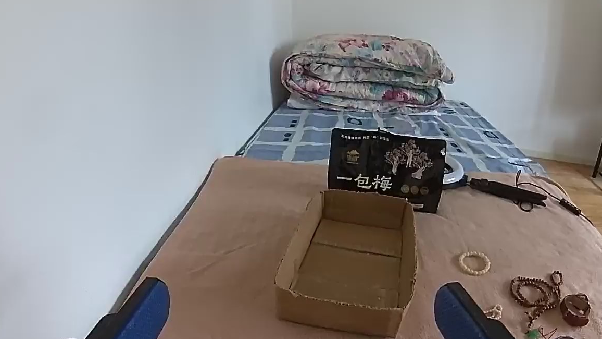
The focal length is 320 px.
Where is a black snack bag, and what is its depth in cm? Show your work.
Position in the image: (387, 174)
Endpoints: (328, 160), (443, 177)
Apparent span = sqrt((443 - 328)^2 + (177 - 160)^2) = 116 px
Actual span: about 23.6 cm
Distance = focal length * actual span / apparent span = 320 * 23.6 / 116 = 65.1 cm
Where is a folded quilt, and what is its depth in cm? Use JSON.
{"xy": [364, 78], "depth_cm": 128.8}
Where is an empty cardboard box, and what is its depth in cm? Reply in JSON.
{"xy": [352, 263], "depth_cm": 49.2}
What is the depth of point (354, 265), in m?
0.487
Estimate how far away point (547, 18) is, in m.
1.316
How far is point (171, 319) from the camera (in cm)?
39.2
